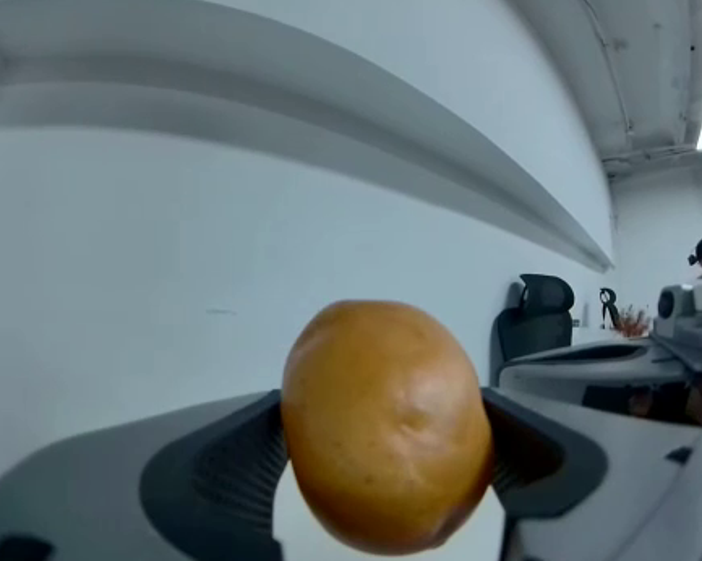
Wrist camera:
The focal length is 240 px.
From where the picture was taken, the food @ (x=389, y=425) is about 5.1 cm away.
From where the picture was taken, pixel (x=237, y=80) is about 37.1 cm away.
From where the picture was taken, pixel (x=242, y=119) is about 38.7 cm away.
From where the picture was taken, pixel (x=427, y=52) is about 38.7 cm away.
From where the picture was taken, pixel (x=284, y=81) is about 39.1 cm away.
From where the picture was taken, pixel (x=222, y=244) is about 39.0 cm away.
